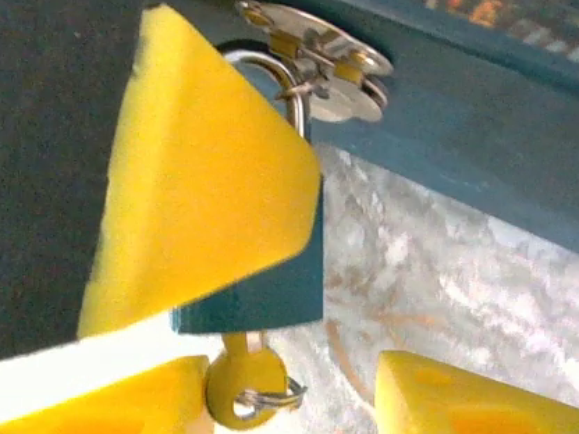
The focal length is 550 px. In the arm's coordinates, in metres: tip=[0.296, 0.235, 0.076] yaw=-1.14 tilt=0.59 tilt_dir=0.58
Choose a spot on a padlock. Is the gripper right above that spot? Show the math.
Padlock: at (262, 294)
Going straight down, the gripper lands at: (297, 381)
Offset right in the image ≈ -0.004 m
Offset up in the image ≈ 0.015 m
Image right, in the arm's axes = (cos(yaw), sin(yaw)) = (cos(-1.14), sin(-1.14)) = (0.418, -0.909)
Image up, in the arm's axes = (-sin(yaw), cos(yaw)) = (0.909, 0.418)
Move = offset right × image right + offset up × image up = -0.004 × (0.418, -0.909) + 0.015 × (0.909, 0.418) = (0.012, 0.010) m
New position = tip + move = (0.296, 0.235) + (0.012, 0.010) = (0.308, 0.245) m
Length of the move = √(0.012² + 0.010²) = 0.016 m
Lined up (within 0.02 m)? 0.016 < 0.02, so yes
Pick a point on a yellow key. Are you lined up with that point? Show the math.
Yellow key: at (238, 381)
Going straight down, the gripper lands at: (297, 381)
Offset right in the image ≈ -0.008 m
Offset up in the image ≈ 0.002 m
Image right, in the arm's axes = (cos(yaw), sin(yaw)) = (cos(-1.14), sin(-1.14)) = (0.418, -0.909)
Image up, in the arm's axes = (-sin(yaw), cos(yaw)) = (0.909, 0.418)
Move = offset right × image right + offset up × image up = -0.008 × (0.418, -0.909) + 0.002 × (0.909, 0.418) = (-0.002, 0.008) m
New position = tip + move = (0.296, 0.235) + (-0.002, 0.008) = (0.294, 0.243) m
Length of the move = √((-0.002)² + 0.008²) = 0.008 m
Lined up (within 0.02 m)? 0.008 < 0.02, so yes
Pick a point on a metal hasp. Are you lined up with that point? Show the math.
Metal hasp: at (311, 64)
Going straight down, the gripper lands at: (297, 381)
Offset right in the image ≈ 0.005 m
Offset up in the image ≈ 0.053 m
Image right, in the arm's axes = (cos(yaw), sin(yaw)) = (cos(-1.14), sin(-1.14)) = (0.418, -0.909)
Image up, in the arm's axes = (-sin(yaw), cos(yaw)) = (0.909, 0.418)
Move = offset right × image right + offset up × image up = 0.005 × (0.418, -0.909) + 0.053 × (0.909, 0.418) = (0.050, 0.018) m
New position = tip + move = (0.296, 0.235) + (0.050, 0.018) = (0.346, 0.253) m
Length of the move = √(0.050² + 0.018²) = 0.053 m
Lined up (within 0.02 m)? 0.053 ≥ 0.02, so no
